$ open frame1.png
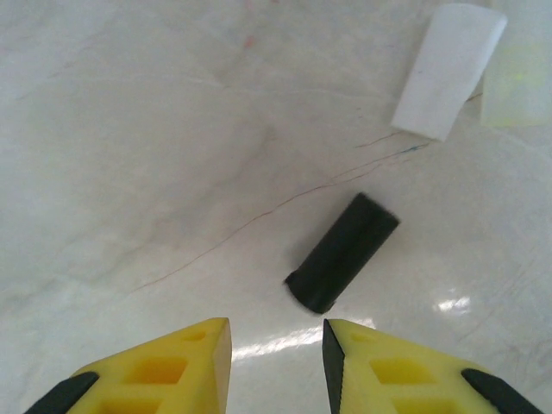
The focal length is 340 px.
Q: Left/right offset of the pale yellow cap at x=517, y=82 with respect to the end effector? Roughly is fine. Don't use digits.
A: right by seven centimetres
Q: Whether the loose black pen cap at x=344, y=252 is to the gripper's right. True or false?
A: true
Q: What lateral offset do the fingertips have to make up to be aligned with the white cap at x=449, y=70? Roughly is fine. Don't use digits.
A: right by four centimetres
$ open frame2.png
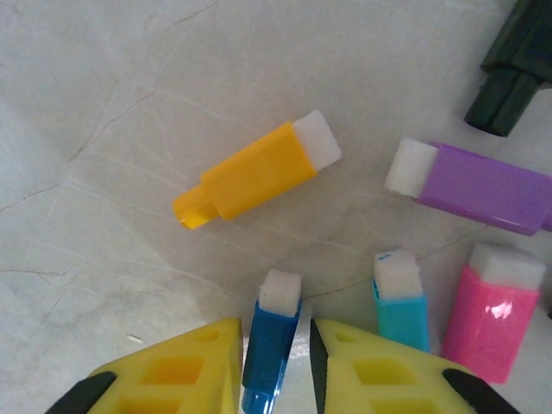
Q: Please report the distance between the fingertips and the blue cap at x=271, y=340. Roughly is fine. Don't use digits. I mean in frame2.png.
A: one centimetre
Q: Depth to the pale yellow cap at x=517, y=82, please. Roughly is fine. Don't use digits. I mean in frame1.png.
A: nine centimetres
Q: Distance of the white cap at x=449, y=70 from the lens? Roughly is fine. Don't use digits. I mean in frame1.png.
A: eight centimetres
